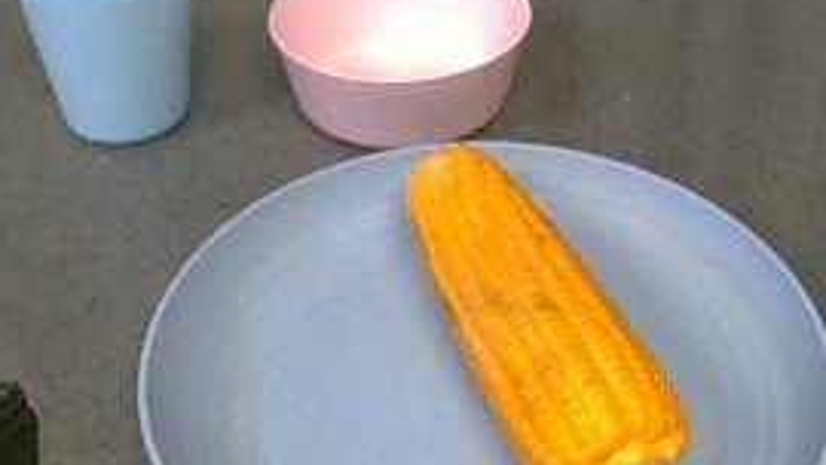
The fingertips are 235mm off the tabletop.
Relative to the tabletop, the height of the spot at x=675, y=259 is 18mm.
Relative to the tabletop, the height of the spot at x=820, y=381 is 28mm.
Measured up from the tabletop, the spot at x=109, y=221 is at 0mm.
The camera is 309mm above the tabletop.
